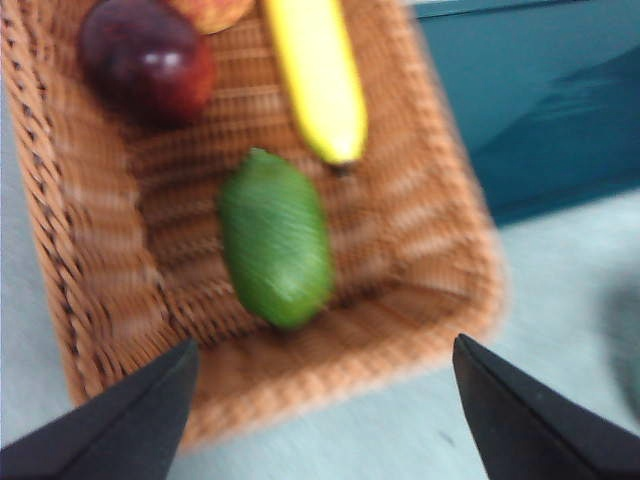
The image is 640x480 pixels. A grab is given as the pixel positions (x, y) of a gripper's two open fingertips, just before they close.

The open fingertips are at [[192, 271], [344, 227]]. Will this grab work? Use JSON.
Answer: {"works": true}

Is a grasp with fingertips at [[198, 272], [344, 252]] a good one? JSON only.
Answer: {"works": true}

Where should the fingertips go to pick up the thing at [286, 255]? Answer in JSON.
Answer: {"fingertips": [[198, 252], [337, 229]]}

